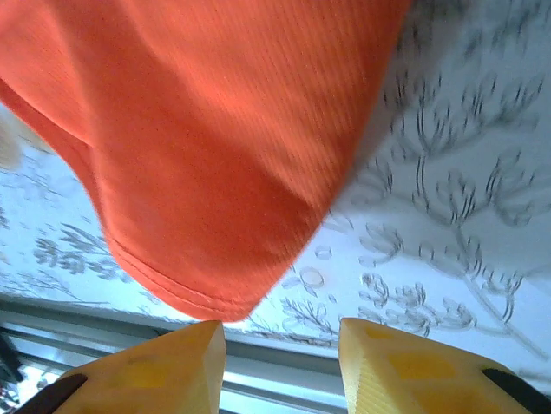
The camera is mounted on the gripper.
Let me know the depth of the spot at (x=77, y=137). (in centimeters) Reply in plain English. It's about 12.8 cm away.
Let me know the depth of the spot at (x=449, y=154). (in centimeters) Reply in plain English. It's about 9.2 cm away.
Let me know the depth of the spot at (x=358, y=360). (in centimeters) Reply in plain English. It's about 7.5 cm away.
